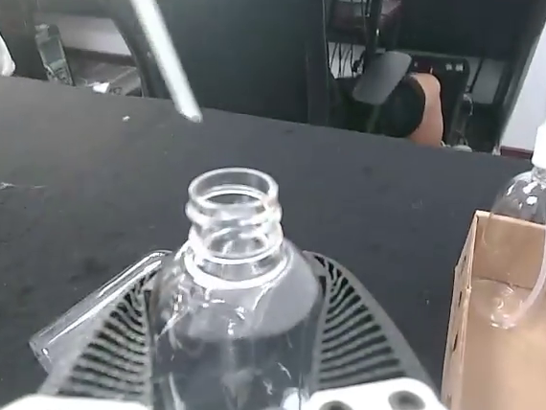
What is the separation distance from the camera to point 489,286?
291 mm

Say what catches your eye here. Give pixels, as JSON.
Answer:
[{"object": "black chair", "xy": [384, 74]}]

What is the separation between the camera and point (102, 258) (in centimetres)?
30.4

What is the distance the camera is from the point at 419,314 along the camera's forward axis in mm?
270

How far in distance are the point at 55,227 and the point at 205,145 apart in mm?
155

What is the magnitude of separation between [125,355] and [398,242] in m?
0.251

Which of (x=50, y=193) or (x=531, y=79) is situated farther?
(x=531, y=79)

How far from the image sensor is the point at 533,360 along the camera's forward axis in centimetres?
25.3

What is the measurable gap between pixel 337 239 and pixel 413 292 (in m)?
0.063

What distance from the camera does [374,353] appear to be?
0.292 ft

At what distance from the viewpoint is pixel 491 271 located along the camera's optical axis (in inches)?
11.40

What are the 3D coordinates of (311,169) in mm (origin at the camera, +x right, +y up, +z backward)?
(34, 32, -384)

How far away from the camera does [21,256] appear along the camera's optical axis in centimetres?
30.8

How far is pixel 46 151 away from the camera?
42.1cm

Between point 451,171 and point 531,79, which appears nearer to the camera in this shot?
point 451,171

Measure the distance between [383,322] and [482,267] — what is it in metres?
0.226

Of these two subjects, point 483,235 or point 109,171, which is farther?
point 109,171

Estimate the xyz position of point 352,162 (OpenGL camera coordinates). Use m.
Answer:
(0.071, 0.038, -0.392)
